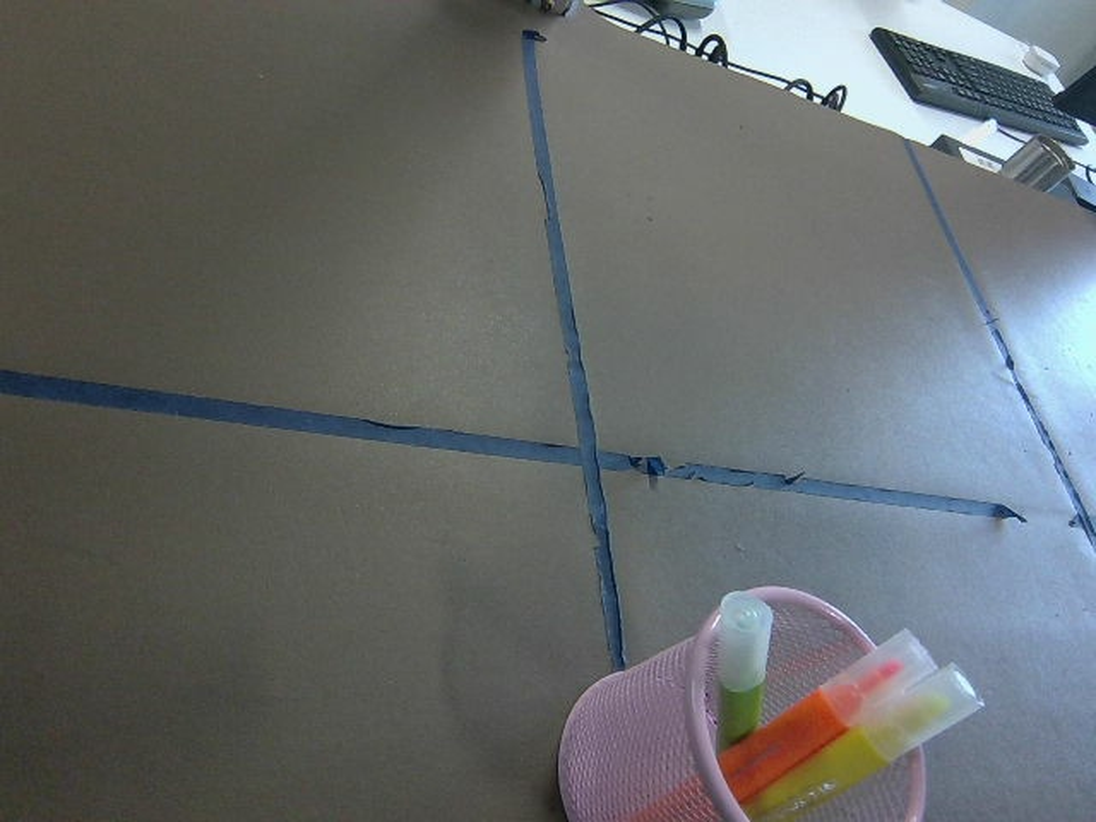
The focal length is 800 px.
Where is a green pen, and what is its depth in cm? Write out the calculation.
Location: (744, 615)
Edges: (718, 671), (764, 671)
Size in pixels = 764 - 718 = 46 px
Actual size ~ 1.4 cm
Depth = focal length * actual size / size in pixels = 800 * 1.4 / 46 = 24.3 cm
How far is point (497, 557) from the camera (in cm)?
34.3
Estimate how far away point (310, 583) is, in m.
0.303
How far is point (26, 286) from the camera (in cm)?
31.5
